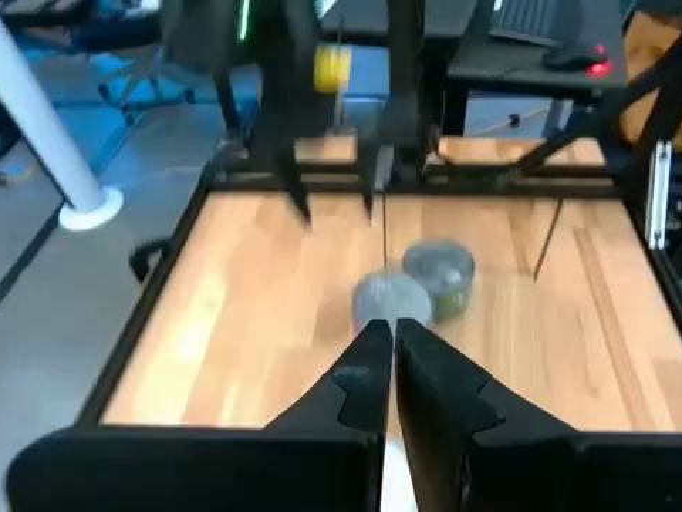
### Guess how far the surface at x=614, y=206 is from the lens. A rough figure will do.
72 cm

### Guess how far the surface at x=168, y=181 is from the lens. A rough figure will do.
248 cm

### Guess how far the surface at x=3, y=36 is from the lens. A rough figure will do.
175 cm

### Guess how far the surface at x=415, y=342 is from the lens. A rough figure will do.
9 cm

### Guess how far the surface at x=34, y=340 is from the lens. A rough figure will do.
183 cm

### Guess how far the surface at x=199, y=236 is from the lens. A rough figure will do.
77 cm

